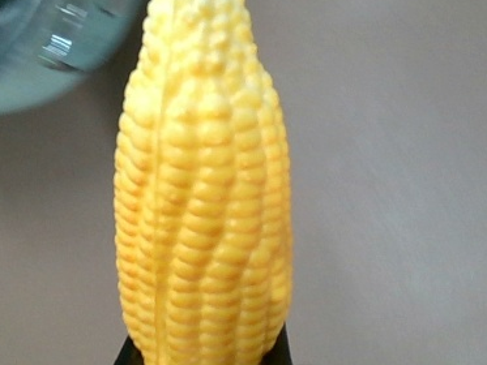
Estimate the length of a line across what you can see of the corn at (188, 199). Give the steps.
Actual span: about 4.1 cm
Endpoints: (114, 202), (289, 197)
Apparent span = sqrt((289 - 114)^2 + (202 - 197)^2) = 175 px
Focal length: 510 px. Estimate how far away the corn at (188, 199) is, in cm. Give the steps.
Distance from the camera = focal length * actual span / apparent span = 510 * 4.1 / 175 = 11.9 cm
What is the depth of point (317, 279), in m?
0.40
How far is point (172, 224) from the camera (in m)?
0.11
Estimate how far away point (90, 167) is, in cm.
39.4
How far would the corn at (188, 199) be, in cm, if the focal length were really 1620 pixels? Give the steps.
Distance from the camera = focal length * actual span / apparent span = 1620 * 4.1 / 175 = 38.0 cm
